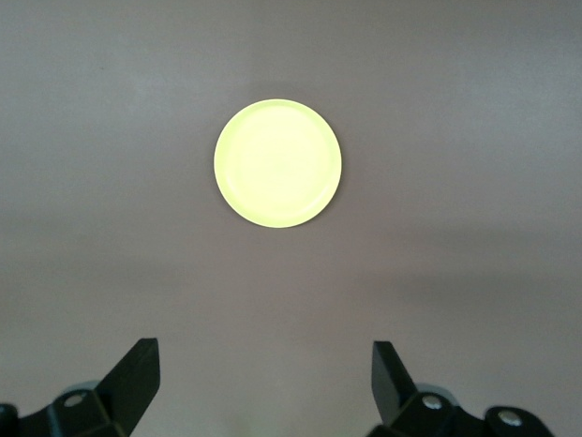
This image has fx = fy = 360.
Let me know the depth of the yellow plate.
0.540 m.
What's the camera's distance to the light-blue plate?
Light-blue plate not visible.
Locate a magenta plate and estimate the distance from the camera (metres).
Not in frame.
